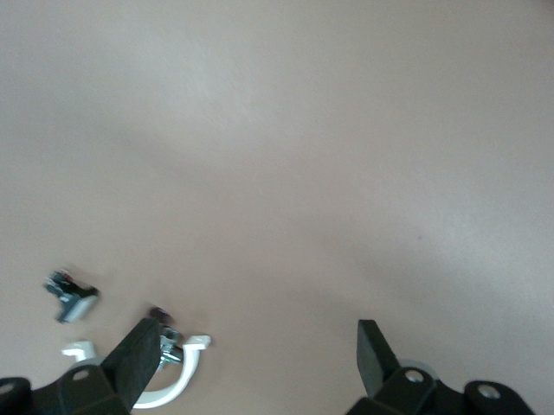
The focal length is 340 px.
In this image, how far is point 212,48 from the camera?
0.401m

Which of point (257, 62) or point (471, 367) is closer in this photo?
point (257, 62)

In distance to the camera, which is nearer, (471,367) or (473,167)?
(473,167)

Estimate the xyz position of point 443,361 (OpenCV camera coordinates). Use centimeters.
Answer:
(21.2, 19.5, 43.1)

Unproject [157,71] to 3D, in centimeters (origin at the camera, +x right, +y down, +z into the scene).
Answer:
(-15.0, -17.2, 41.0)

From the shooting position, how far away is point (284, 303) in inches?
17.22

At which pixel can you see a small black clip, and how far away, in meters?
[69,295], 0.445 meters

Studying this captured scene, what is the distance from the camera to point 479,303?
1.365 ft

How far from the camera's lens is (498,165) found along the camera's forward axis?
0.392 m

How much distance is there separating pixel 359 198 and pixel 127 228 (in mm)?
303

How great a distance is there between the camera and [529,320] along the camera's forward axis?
0.414 m

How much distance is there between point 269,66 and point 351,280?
28.2 centimetres

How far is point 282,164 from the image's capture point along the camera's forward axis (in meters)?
0.413

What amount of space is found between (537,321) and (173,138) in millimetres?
508

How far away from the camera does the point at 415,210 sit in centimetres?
40.7

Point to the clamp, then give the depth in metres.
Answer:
[190, 364], 0.437 metres

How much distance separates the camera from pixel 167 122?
41.8 centimetres

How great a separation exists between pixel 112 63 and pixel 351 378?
20.01 inches
